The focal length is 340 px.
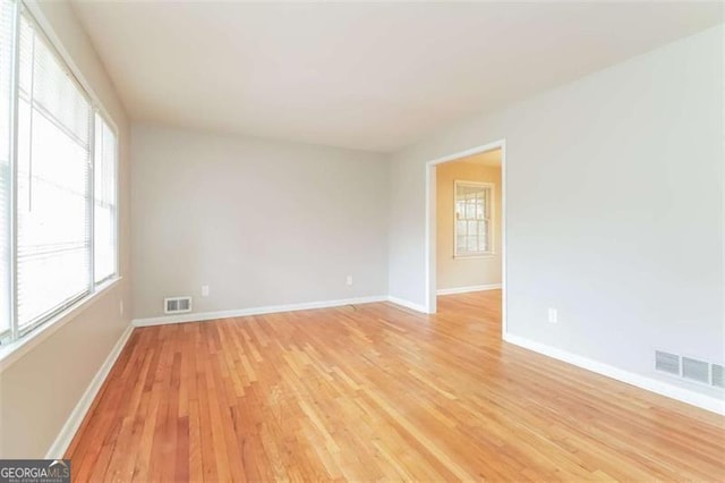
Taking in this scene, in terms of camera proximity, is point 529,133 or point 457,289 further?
point 457,289

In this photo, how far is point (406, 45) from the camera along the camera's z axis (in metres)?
2.37

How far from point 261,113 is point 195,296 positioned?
7.98ft

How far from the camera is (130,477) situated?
1549 mm

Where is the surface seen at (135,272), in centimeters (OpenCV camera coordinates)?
(-272, 37, 409)

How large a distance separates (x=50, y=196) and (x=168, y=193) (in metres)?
2.67

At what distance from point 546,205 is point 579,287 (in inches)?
30.5

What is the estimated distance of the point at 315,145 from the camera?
5098mm

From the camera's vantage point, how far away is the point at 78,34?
82.7 inches

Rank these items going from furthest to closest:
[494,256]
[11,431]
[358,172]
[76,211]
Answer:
1. [494,256]
2. [358,172]
3. [76,211]
4. [11,431]

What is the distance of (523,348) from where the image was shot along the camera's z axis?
3.31 metres

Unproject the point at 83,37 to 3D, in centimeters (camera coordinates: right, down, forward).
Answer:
(-178, -130, 218)

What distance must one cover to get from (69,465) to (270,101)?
3.03m

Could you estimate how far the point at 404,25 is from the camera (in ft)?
7.02

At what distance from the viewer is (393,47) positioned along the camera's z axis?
238 cm

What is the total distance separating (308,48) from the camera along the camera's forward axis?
93.7 inches

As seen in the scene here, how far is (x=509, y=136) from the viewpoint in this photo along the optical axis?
3490 mm

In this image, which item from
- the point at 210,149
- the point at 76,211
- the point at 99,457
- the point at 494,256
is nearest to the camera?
the point at 99,457

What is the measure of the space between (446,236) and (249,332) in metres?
3.91

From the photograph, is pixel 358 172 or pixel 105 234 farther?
pixel 358 172

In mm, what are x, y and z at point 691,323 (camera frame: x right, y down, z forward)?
(2177, 543, 2258)

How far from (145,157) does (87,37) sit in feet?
6.79

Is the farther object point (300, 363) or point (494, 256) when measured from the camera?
point (494, 256)
